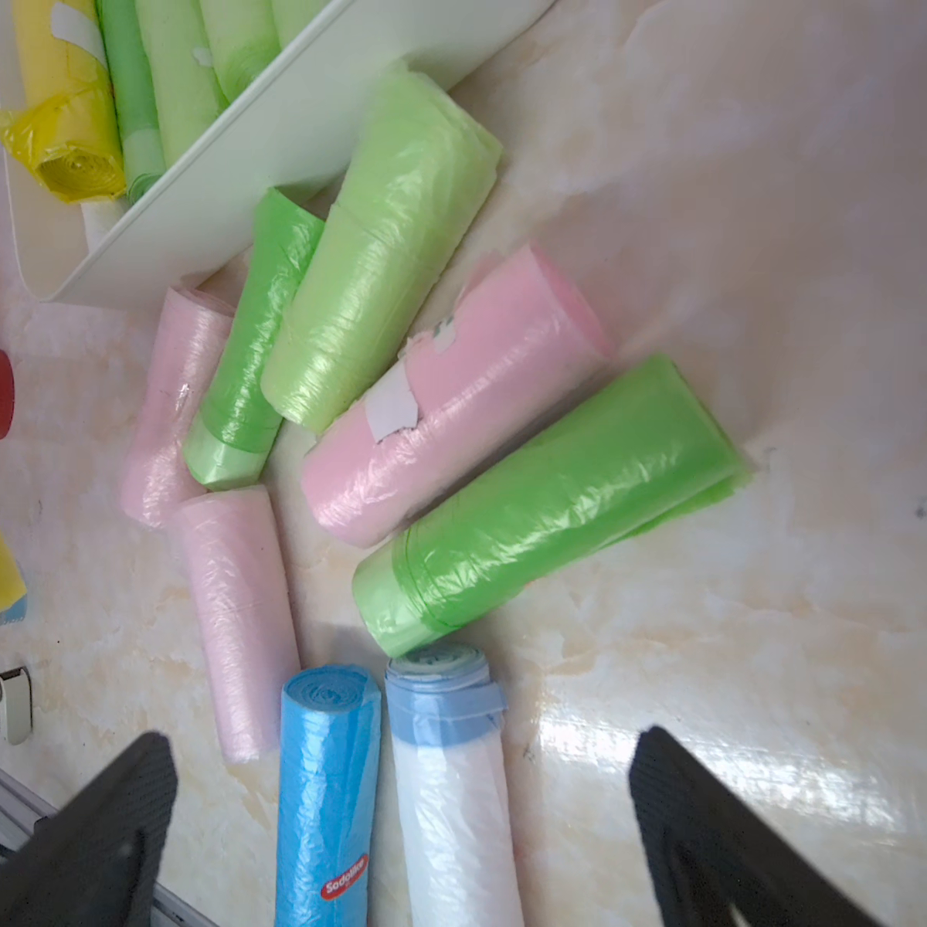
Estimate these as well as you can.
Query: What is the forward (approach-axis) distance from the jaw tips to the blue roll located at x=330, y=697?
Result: 12 cm.
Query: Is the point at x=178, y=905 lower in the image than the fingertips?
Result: Yes.
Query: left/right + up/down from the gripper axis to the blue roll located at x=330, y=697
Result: 3 cm left / 12 cm down.
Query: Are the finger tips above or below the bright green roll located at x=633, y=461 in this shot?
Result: Below.
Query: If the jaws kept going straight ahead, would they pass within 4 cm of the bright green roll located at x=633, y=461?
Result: No.
